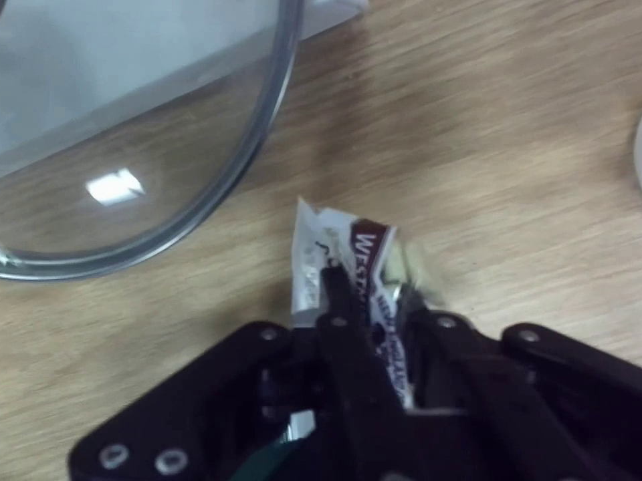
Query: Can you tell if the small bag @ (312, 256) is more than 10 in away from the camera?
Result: no
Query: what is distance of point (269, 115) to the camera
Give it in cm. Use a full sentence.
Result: Point (269, 115) lies at roughly 12.7 cm from the camera.
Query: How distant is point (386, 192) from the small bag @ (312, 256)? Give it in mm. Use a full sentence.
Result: A straight line from the small bag @ (312, 256) to point (386, 192) would be 48 mm long.
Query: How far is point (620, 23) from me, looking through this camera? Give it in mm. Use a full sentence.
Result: Point (620, 23) lies at roughly 183 mm from the camera.
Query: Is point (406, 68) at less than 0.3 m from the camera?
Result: yes
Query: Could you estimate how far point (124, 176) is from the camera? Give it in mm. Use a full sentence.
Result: Relative to the camera, point (124, 176) sits at a depth of 202 mm.
